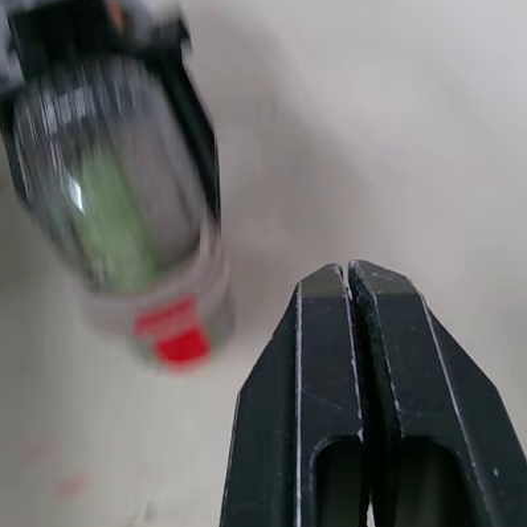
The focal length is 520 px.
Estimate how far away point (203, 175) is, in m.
0.176
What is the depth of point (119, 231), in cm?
15.2
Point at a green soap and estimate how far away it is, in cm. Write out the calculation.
Position in the image: (111, 229)
Edges: (83, 161), (137, 289)
Apparent span = √((137 - 83)² + (289 - 161)²) = 139 px
Physical span ≈ 4.1 cm
Depth = focal length · physical span / apparent span = 520 · 4.1 / 139 = 15.3 cm
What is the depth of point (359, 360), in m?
0.069
